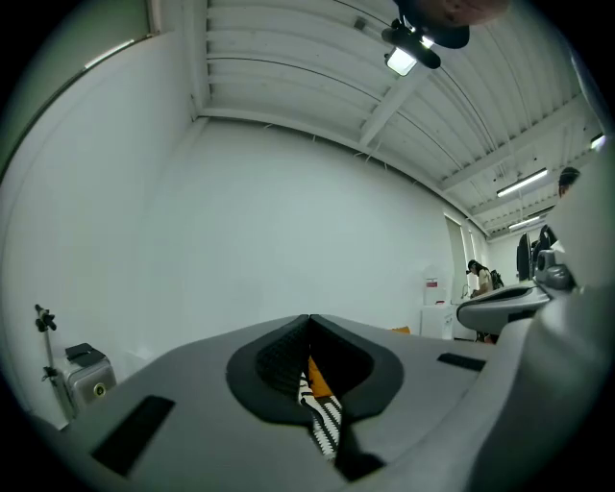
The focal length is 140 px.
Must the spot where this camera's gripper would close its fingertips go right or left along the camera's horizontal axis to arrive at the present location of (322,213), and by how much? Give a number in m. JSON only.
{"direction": "right", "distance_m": 0.122}

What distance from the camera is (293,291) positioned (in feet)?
3.40

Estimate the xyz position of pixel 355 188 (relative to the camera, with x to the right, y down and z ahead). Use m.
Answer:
(0.511, -0.621, 1.464)

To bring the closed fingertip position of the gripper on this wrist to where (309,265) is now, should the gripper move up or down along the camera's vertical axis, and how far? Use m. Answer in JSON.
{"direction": "down", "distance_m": 0.099}

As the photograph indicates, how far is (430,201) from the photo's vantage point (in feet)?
6.56

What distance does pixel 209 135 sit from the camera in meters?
1.11

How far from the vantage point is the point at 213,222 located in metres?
0.97

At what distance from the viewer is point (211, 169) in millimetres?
1046

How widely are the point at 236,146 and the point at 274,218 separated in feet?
2.84

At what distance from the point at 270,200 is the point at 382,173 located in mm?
1563

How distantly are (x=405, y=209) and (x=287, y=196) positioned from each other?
152.8cm

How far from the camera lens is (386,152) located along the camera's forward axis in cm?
156.5

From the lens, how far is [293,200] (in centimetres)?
120.8

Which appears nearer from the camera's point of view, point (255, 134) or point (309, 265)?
point (309, 265)

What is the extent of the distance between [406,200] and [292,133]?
1722 millimetres

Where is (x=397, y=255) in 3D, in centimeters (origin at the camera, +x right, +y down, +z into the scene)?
(97.8, 9.8, 143.7)

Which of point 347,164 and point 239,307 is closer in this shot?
point 239,307

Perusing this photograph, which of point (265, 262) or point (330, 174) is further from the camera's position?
point (330, 174)

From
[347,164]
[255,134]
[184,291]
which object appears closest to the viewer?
[184,291]

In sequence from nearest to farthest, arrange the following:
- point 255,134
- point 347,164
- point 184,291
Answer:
1. point 184,291
2. point 255,134
3. point 347,164

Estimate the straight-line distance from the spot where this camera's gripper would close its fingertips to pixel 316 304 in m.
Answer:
1.03

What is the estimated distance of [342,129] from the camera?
140.6cm

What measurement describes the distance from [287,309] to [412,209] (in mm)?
2019

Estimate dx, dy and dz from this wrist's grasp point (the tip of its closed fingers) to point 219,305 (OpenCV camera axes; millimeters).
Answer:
(-606, 348, 749)

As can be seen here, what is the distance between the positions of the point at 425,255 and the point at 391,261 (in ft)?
2.34

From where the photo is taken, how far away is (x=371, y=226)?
1409 mm

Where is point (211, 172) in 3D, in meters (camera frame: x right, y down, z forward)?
(-0.826, -0.638, 1.040)
